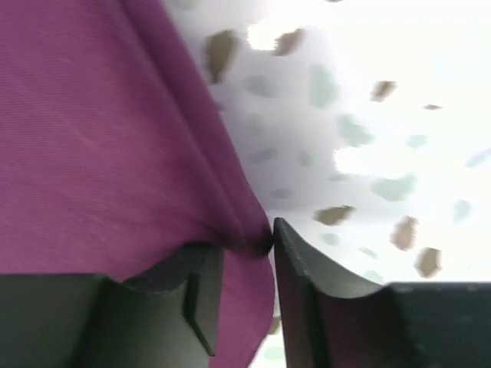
Input: Lateral offset direction of the fabric seen at (121, 172) relative to the TCP: left or right?
A: left B: right
Output: A
